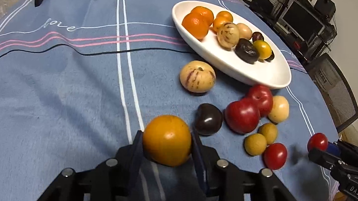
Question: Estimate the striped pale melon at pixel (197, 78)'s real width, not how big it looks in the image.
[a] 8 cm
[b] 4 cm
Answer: [b] 4 cm

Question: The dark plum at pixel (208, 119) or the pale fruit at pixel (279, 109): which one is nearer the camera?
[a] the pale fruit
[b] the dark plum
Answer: [b] the dark plum

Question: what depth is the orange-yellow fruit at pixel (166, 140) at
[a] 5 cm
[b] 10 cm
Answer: [b] 10 cm

